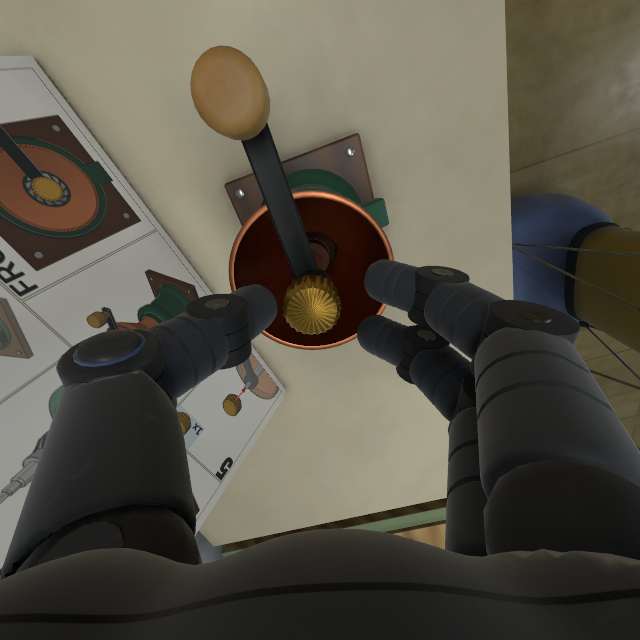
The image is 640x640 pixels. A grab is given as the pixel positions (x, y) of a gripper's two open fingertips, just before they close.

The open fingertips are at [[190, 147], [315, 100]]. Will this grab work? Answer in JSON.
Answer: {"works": true}

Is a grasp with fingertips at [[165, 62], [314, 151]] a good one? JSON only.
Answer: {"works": true}

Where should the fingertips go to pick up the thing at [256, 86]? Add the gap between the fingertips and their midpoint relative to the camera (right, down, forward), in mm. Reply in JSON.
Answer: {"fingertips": [[219, 158], [275, 47]], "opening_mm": 48, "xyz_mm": [-32, -91, 128]}

